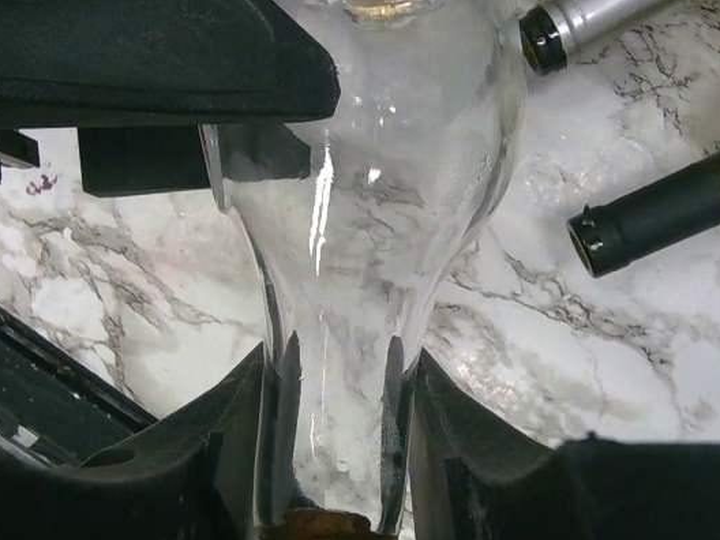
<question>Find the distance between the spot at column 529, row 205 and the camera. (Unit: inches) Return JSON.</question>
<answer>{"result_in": 11.0}</answer>
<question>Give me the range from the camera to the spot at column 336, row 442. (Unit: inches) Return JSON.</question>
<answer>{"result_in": 4.5}</answer>
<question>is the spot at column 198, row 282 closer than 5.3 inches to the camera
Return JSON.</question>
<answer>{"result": false}</answer>
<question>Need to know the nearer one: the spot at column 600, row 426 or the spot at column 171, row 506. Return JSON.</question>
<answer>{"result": "spot at column 171, row 506"}</answer>
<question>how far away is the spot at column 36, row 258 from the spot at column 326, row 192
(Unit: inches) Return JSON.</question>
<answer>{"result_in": 12.2}</answer>
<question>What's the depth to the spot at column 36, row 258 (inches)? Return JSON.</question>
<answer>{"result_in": 13.7}</answer>
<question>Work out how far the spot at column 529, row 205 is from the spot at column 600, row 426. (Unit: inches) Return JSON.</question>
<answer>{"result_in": 5.0}</answer>
